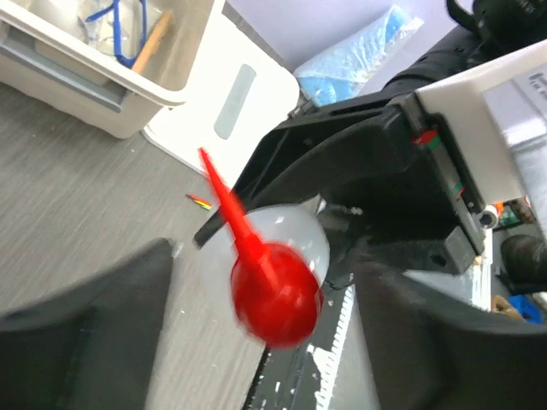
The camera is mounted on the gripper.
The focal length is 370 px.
Q1. Along the gripper's axis, how far is the white bin at column 32, row 55 ahead of the jaws?
A1. 20.6 cm.

Q2. From the jaws, how far left or right is the white bin at column 32, row 55?
A2. 19.1 cm to the left.

Q3. fingertips to the red cap at column 273, row 282 under 1 cm? Answer yes or no.
A3. No.

